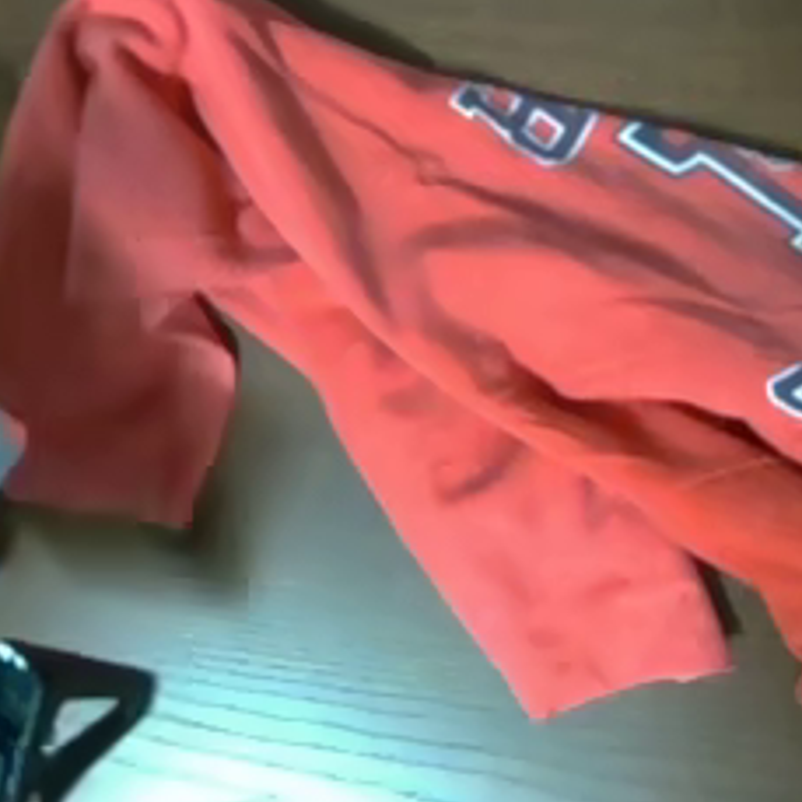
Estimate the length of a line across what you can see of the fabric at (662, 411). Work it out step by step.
Physical size ≈ 20.4 cm
Endpoints: (615, 690), (708, 141)
Size in pixels = sqrt((708 - 615)^2 + (690 - 141)^2) = 557 px
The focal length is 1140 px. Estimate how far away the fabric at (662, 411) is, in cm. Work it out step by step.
Distance = focal length * physical size / size in pixels = 1140 * 20.4 / 557 = 41.8 cm
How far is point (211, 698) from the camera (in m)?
0.44
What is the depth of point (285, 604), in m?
0.44
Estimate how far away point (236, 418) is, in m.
0.44
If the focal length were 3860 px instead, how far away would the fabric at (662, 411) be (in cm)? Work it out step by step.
Distance = focal length * physical size / size in pixels = 3860 * 20.4 / 557 = 141.4 cm
